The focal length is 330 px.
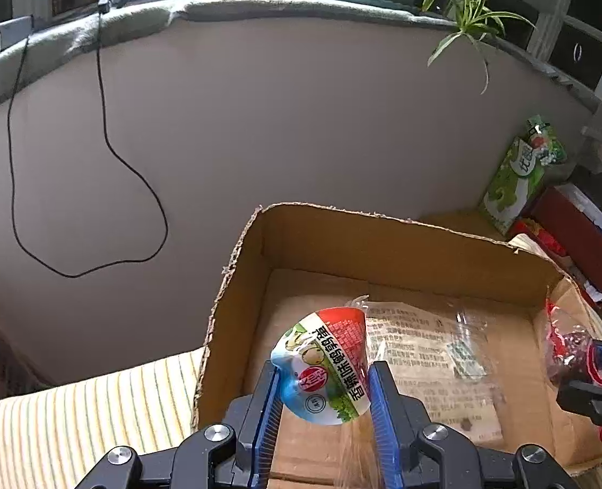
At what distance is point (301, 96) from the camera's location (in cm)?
43.2

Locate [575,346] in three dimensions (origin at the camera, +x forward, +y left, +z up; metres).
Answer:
(0.115, -0.135, -0.046)

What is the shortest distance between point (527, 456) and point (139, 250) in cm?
53.9

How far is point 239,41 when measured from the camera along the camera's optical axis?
1.131ft

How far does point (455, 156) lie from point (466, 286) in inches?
19.15

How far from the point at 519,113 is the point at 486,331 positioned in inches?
24.48

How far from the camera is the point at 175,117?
383 millimetres

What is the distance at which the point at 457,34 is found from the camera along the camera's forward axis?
1.023 feet

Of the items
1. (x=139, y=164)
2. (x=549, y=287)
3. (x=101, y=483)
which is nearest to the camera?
(x=101, y=483)

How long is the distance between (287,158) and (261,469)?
47.2cm

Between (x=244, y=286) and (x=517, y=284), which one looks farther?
(x=517, y=284)

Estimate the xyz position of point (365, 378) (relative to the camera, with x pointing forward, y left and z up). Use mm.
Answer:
(106, -22, -46)

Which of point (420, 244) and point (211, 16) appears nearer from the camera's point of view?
point (420, 244)

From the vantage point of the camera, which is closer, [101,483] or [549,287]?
[101,483]

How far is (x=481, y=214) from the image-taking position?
2.586 ft

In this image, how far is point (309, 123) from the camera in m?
0.468

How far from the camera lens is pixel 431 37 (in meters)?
0.415

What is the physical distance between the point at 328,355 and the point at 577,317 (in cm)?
22.3

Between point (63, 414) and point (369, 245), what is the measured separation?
25.3 cm

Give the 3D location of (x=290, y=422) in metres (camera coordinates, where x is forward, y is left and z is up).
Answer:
(0.175, 0.008, -0.105)

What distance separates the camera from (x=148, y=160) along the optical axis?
40.6 centimetres

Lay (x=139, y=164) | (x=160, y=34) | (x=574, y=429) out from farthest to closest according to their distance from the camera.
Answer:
(x=139, y=164) > (x=160, y=34) > (x=574, y=429)

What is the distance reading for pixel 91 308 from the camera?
1.668 ft
